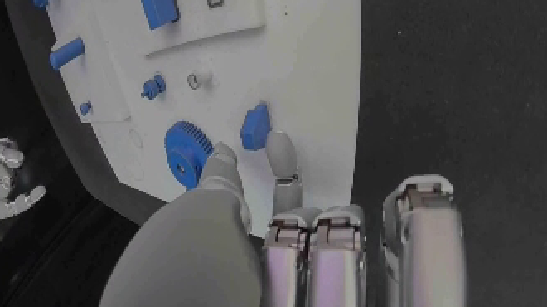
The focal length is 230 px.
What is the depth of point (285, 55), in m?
0.12
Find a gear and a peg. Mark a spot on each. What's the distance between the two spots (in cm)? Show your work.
Gear: pixel (188, 151), depth ~ 19.1 cm
Peg: pixel (256, 128), depth ~ 13.4 cm
Offset across the image ~ 5.7 cm
Depth offset = 19.1 - 13.4 = 5.7 cm
Total distance = sqrt(offset across the image**2 + depth offset**2) = sqrt(5.7**2 + 5.7**2) = 8.1 cm
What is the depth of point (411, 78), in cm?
9.4
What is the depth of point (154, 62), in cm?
17.2
